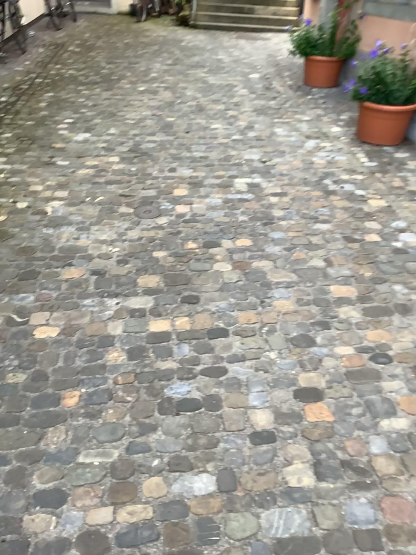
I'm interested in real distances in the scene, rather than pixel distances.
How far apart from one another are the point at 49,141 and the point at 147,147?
2.94 ft

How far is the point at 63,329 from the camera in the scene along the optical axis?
6.92ft

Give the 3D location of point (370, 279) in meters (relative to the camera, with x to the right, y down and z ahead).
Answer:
(0.89, 0.04, 2.46)

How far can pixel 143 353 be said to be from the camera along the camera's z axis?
200 centimetres

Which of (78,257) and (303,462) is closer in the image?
(303,462)

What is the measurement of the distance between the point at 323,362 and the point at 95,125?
3.39m

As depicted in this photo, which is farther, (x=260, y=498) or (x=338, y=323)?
(x=338, y=323)

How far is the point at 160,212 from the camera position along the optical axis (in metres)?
3.02

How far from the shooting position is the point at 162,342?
206 centimetres

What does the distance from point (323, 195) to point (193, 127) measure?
1.67 m

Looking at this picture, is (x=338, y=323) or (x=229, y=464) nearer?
(x=229, y=464)

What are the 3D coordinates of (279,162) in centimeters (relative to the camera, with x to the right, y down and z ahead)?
(60, -90, 374)

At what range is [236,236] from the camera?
9.18 ft

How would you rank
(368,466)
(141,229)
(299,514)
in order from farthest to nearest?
(141,229) → (368,466) → (299,514)

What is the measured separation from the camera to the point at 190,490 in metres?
1.50

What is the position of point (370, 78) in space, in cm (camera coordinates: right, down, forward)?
(144, -170, 400)

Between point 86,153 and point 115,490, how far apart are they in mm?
2950

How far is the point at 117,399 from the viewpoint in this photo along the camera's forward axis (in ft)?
5.90

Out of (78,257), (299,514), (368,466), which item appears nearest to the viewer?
(299,514)

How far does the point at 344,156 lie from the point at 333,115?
1.15 metres

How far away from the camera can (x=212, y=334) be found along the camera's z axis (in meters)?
2.11

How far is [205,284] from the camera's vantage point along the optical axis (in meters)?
2.41

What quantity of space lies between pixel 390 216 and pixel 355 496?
6.71 feet
